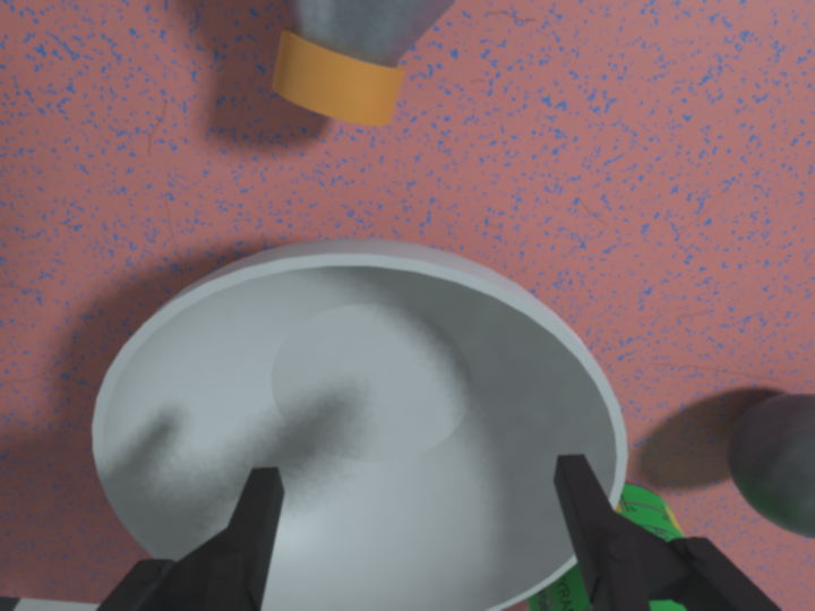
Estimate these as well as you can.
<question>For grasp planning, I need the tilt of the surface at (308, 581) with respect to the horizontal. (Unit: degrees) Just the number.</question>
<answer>68</answer>
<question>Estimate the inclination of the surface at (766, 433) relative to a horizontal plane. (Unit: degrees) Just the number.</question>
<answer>90</answer>
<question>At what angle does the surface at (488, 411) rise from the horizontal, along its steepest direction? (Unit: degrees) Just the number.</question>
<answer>30</answer>
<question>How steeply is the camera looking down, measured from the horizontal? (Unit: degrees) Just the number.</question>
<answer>60</answer>
